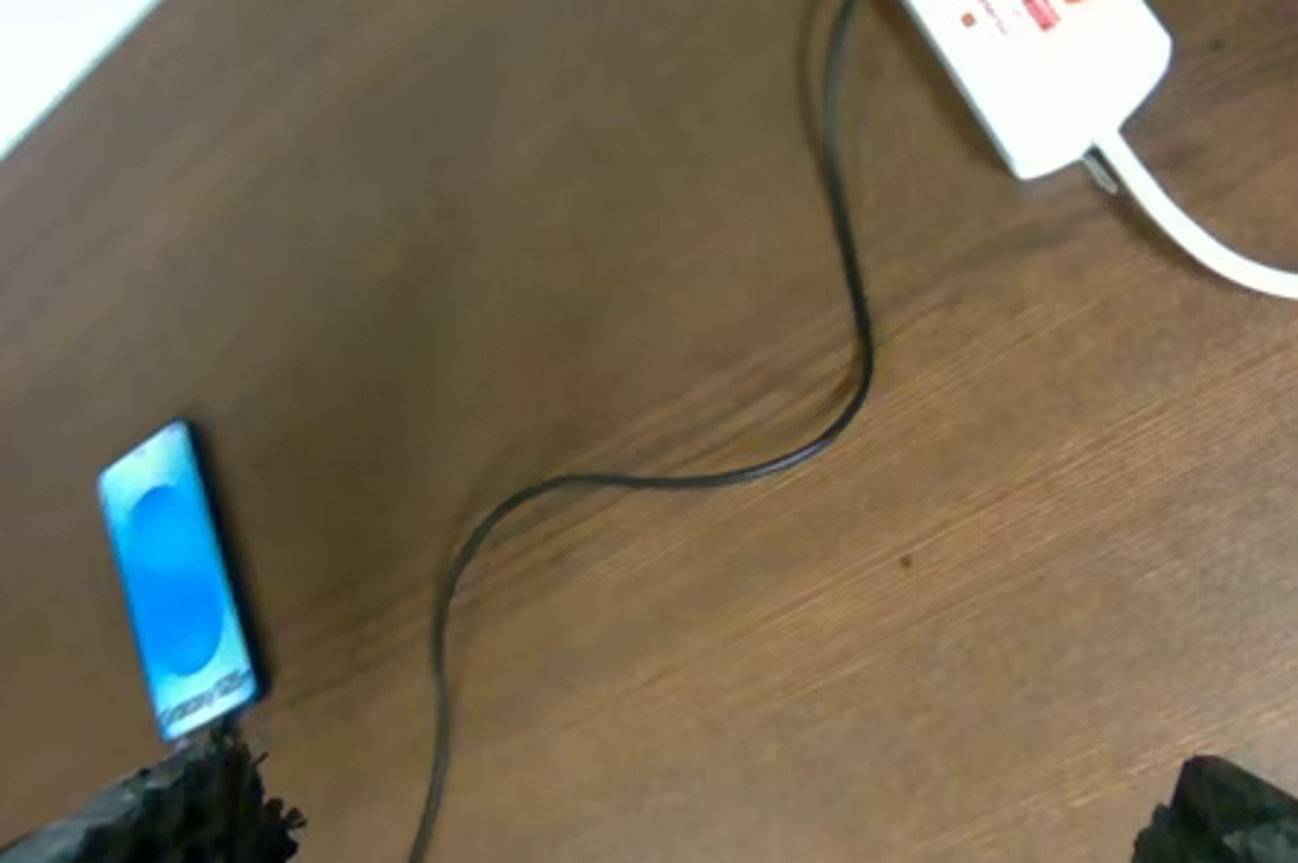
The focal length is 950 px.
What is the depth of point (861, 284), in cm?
37.7
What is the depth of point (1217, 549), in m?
0.322
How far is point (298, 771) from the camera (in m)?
0.461
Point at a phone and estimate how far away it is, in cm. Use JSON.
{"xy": [156, 494], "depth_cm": 50.4}
